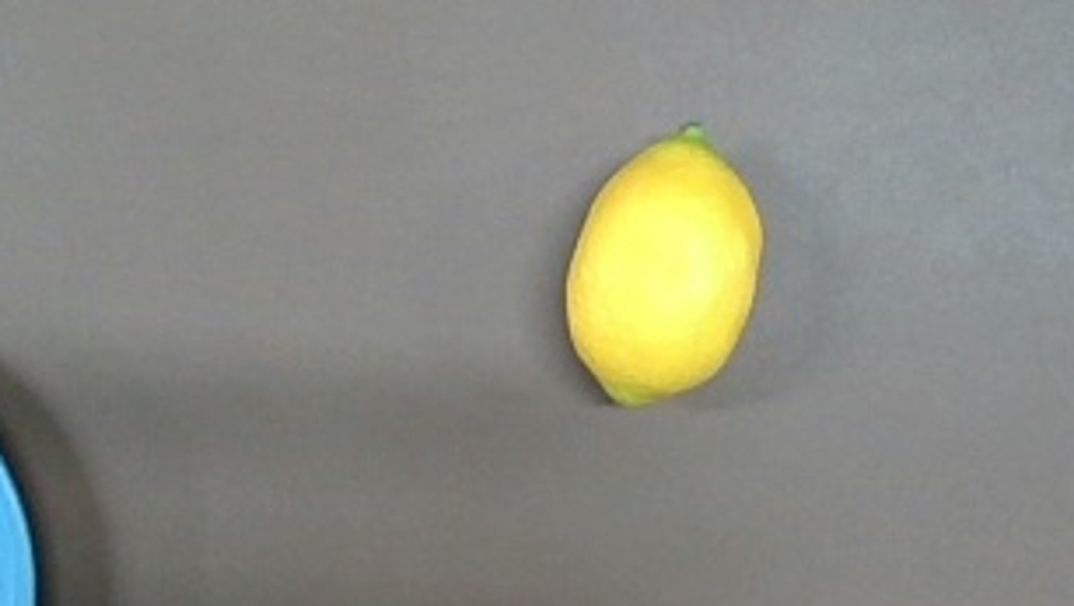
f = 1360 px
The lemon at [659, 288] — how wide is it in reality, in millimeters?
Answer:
About 72 mm
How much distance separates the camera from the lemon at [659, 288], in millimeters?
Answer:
About 428 mm
